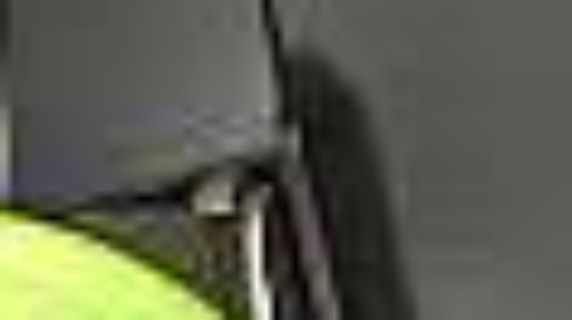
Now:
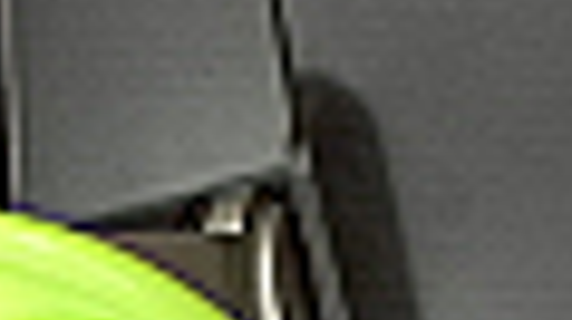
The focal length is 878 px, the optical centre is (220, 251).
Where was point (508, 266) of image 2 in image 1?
[497, 250]
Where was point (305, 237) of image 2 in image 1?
[295, 218]
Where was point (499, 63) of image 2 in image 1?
[488, 48]
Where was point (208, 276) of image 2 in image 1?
[201, 265]
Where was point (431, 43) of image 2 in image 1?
[421, 29]
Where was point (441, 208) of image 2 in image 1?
[430, 193]
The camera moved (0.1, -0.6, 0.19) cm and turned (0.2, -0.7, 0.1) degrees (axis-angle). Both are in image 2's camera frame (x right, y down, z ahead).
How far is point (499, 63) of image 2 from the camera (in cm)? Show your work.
In image 1: (488, 48)
Lens distortion: small
With the camera's turn undone = (488, 48) rotated by (-0.2, 0.7, -0.1) degrees = (499, 50)
Shift in y = 50 − 63 = -13 px
Pixels from centre = 50 − 251 = -201 px
Depth = (focal length × move down − pixels from centre × move ahead) / shift = (878 × (-0.6) − (-201) × 0.19) / (-13) = (-526.8 − (-38.19)) / (-13) = -488.61 / (-13) = 37.6 cm
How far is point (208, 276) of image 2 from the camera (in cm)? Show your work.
In image 1: (201, 265)
Lens distortion: small
With the camera's turn undone = (201, 265) rotated by (-0.2, 0.7, -0.1) degrees = (212, 268)
Shift in y = 268 − 276 = -8 px, too small to triangulate
Depth by eye ≈ 30.4 cm
